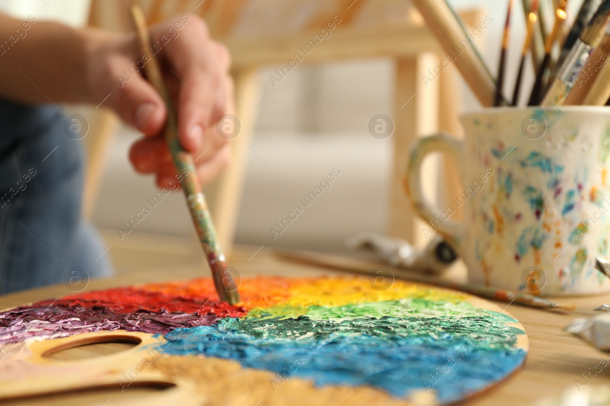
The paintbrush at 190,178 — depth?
Close to 507 millimeters.
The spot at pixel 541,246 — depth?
Close to 501 millimeters.
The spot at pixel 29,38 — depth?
Close to 600 millimeters.
